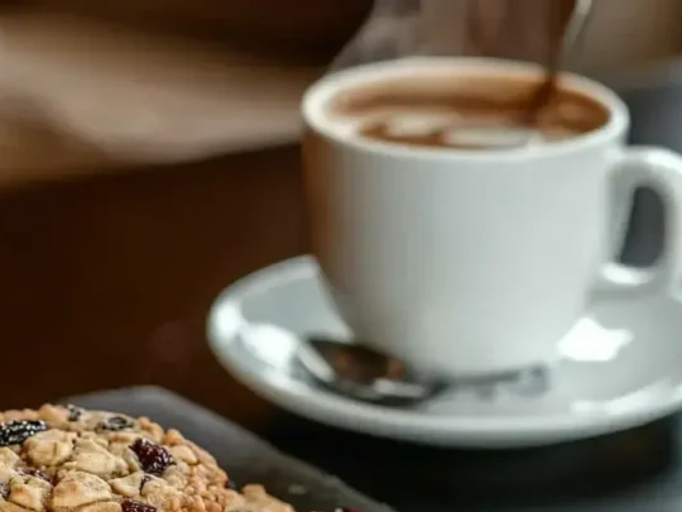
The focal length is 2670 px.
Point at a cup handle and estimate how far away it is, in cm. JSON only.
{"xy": [675, 220], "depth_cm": 73.6}
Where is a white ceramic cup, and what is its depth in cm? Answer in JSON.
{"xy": [480, 228], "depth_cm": 70.4}
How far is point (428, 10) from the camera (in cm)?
74.2
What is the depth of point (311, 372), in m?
0.740
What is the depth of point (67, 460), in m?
0.607
